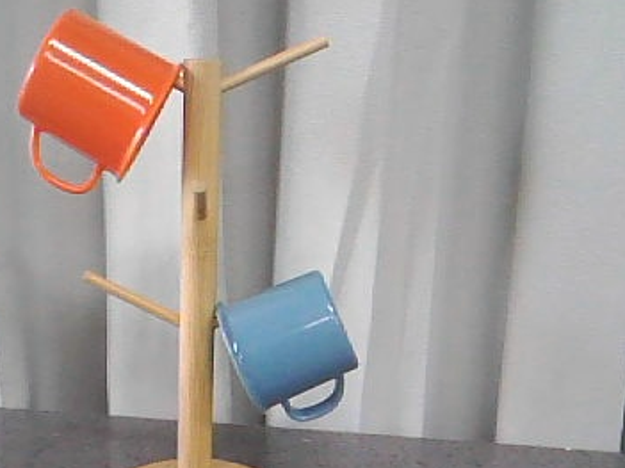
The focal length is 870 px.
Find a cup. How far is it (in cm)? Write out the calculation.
Position in the image: (287, 338)
Edge pixels: (239, 373), (344, 330)
Apparent size = √((344 - 239)² + (373 - 330)²) = 113 px
True size ≈ 6.6 cm
Depth = focal length × true size / apparent size = 870 × 6.6 / 113 = 50.8 cm
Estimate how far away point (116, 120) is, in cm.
45.7
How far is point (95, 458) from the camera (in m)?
0.64
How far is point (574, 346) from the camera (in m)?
0.65
